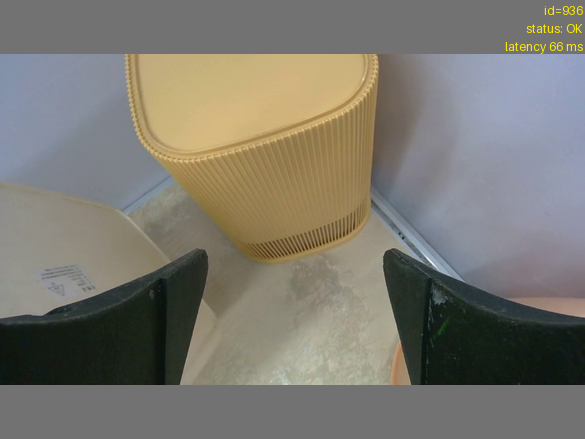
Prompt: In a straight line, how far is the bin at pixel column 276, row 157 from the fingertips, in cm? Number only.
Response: 11.4

